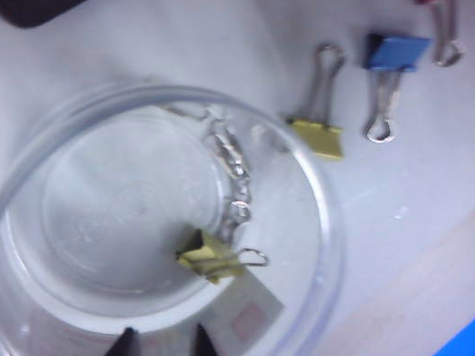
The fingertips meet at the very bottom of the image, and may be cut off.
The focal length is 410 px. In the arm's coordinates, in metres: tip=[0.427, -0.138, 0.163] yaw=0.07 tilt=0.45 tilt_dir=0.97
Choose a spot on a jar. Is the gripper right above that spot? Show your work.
Jar: pixel (155, 245)
Where the gripper would land: (130, 235)
Gap right in the picture ≈ 0.011 m
Gap up in the picture ≈ -0.006 m
Picture right, in the arm's axes = (cos(yaw), sin(yaw)) = (cos(0.07), sin(0.07)) = (0.998, 0.070)
Picture up, in the arm's axes = (-sin(yaw), cos(yaw)) = (-0.070, 0.998)
Move = gap right × picture right + gap up × picture up = 0.011 × (0.998, 0.070) + (-0.006) × (-0.070, 0.998) = (0.011, -0.005) m
Goal = tip + move = (0.427, -0.138) + (0.011, -0.005) = (0.438, -0.143) m
Distance to move = √(0.011² + (-0.005)²) = 0.012 m
Lined up (within 0.02 m)? 0.012 < 0.02, so yes
